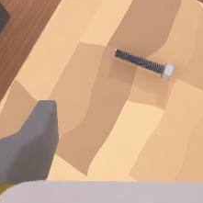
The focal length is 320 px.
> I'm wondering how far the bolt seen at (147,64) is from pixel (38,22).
Approximately 87.7 cm.
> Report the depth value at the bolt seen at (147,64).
Approximately 36.2 cm.
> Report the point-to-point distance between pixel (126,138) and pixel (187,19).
Approximately 16.0 cm.
